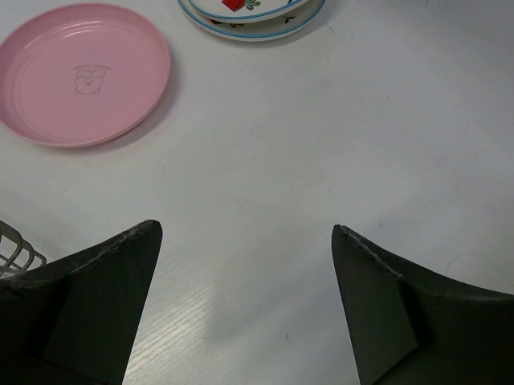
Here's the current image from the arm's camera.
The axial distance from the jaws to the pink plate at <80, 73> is 26.4 cm.
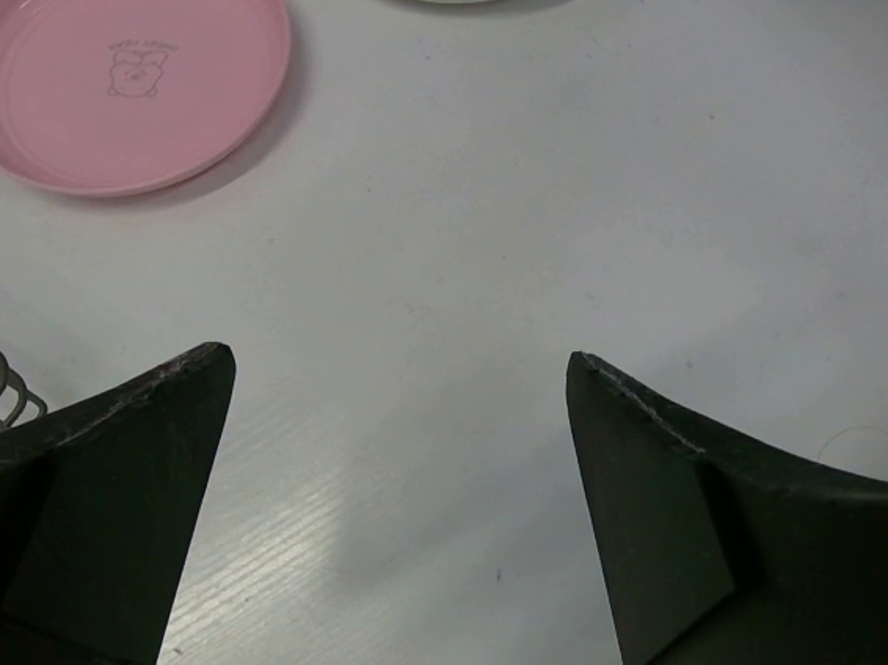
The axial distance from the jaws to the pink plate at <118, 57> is 27.4 cm.
